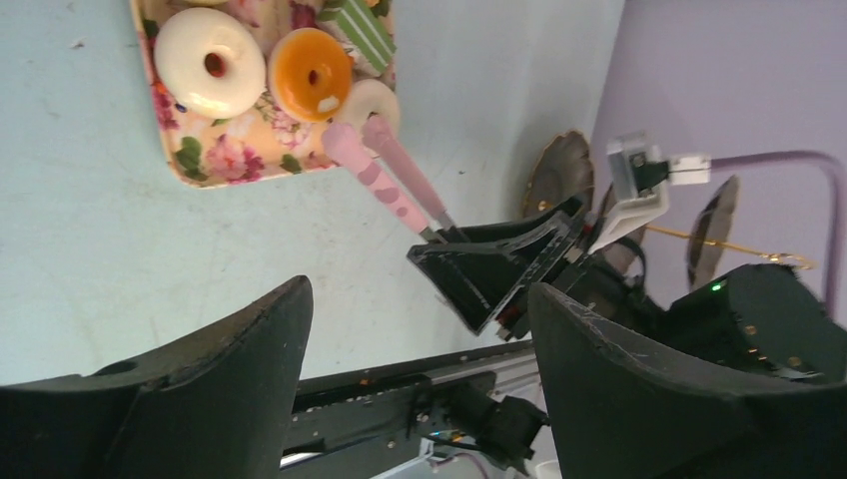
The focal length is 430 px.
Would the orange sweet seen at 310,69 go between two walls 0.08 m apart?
yes

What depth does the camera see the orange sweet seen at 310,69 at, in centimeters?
32.8 cm, roughly.

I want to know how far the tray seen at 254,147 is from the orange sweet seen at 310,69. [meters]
roughly 0.076 m

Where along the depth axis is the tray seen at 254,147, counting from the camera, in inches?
Maybe 13.5 in.

